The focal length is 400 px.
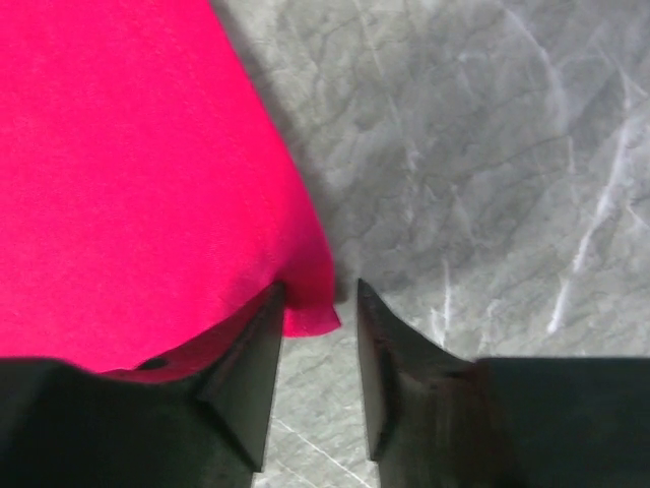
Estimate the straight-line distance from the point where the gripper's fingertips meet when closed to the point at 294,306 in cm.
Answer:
1.2

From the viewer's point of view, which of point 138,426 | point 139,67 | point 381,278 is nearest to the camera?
point 138,426

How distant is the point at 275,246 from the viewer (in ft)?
0.461

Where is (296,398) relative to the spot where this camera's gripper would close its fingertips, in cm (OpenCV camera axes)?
(-1.1, 5.2, 3.0)

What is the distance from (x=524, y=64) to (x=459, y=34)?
21 mm

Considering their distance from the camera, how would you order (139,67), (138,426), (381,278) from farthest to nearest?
1. (381,278)
2. (139,67)
3. (138,426)

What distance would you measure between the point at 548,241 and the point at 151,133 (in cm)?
13.7

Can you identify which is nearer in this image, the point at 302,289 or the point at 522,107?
the point at 522,107

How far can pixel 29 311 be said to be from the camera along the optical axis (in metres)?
0.156

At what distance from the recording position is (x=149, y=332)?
0.161 m

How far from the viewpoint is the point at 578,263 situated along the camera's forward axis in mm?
145

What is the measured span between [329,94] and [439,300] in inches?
3.37

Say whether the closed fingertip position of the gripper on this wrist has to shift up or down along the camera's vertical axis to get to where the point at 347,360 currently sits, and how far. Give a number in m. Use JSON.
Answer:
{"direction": "down", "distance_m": 0.031}

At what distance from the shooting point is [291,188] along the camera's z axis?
0.427 ft

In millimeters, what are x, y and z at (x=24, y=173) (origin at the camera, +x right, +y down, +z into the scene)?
(-101, -22, 129)

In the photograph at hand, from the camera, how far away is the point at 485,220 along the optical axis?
0.137 metres

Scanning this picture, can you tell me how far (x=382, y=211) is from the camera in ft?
0.446

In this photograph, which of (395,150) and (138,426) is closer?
(138,426)

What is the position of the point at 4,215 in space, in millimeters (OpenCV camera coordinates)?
(-114, -9, 136)

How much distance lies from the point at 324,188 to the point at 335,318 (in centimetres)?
5.3

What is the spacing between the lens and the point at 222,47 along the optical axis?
111 millimetres

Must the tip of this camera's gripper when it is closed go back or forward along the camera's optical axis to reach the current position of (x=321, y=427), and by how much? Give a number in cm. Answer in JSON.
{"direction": "forward", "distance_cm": 3.9}

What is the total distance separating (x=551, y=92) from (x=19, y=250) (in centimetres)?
18.6

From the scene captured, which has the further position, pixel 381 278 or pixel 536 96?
pixel 381 278

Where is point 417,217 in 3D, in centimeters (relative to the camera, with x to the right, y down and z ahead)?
(2.9, -0.8, 13.7)

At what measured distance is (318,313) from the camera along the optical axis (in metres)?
0.154

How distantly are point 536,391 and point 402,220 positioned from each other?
107mm
